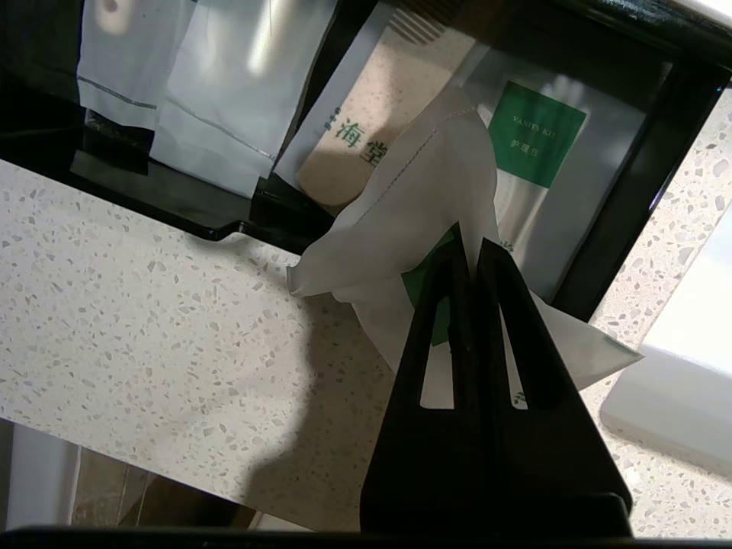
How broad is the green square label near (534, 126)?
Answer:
2.9 cm
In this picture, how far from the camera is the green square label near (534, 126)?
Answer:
17.2 cm
